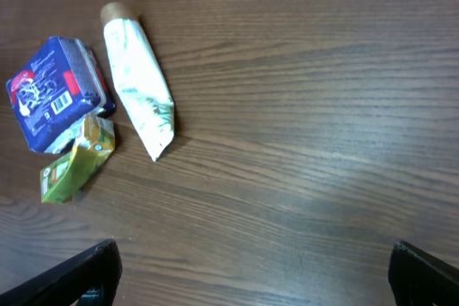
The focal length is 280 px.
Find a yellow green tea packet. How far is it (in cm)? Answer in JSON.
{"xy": [63, 176], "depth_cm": 36.9}
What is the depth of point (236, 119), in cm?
34.4
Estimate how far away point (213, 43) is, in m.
0.360
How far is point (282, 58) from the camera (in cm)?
32.7
